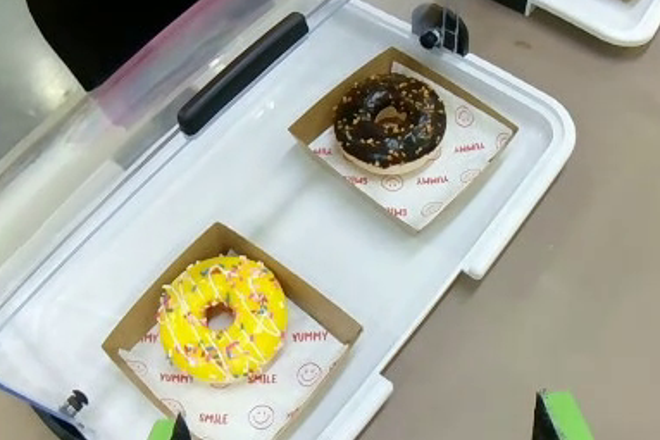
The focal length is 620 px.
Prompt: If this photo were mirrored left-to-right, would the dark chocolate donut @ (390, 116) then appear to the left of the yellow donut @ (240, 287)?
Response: yes

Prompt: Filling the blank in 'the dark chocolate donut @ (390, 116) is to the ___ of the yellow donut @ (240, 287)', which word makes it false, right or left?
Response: left

